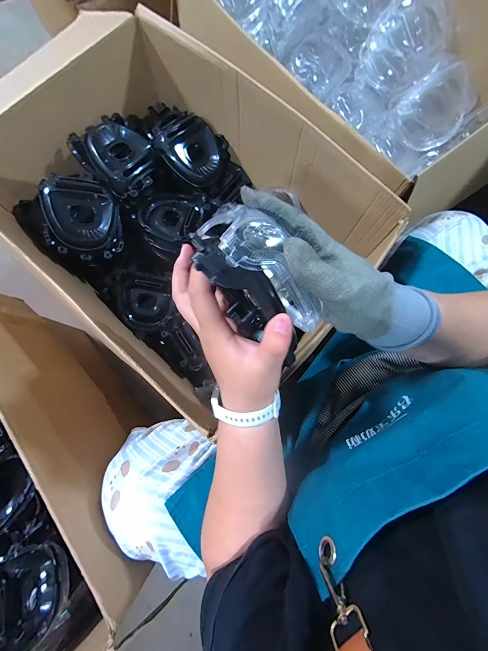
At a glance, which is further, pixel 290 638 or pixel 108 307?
pixel 108 307

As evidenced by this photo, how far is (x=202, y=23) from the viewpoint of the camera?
0.54m

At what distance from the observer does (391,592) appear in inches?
7.09

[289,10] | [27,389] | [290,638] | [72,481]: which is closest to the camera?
[290,638]

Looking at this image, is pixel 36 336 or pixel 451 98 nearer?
pixel 36 336

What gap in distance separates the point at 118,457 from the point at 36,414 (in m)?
0.15

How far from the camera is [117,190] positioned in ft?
1.84

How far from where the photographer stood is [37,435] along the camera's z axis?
393 millimetres

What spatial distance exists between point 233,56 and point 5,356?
2.197ft

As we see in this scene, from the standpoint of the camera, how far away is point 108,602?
0.33m

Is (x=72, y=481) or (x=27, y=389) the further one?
(x=27, y=389)

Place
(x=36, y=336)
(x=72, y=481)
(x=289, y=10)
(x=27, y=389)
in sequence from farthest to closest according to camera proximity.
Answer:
(x=289, y=10) > (x=36, y=336) > (x=27, y=389) > (x=72, y=481)

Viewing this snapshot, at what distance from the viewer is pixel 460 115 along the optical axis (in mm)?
597

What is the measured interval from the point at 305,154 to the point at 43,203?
1.595 ft

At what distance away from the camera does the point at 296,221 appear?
21.5cm

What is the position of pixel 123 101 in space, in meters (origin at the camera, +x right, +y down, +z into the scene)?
(-0.262, -0.487, 0.602)

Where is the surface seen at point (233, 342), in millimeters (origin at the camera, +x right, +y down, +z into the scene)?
(-8, 13, 220)

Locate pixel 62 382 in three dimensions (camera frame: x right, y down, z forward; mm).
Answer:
(-335, 104, 510)

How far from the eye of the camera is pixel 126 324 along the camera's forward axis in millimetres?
649

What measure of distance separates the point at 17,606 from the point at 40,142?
0.83 metres

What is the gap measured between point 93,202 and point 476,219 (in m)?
0.70

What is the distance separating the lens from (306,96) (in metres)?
0.46

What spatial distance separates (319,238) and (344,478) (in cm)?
21.8
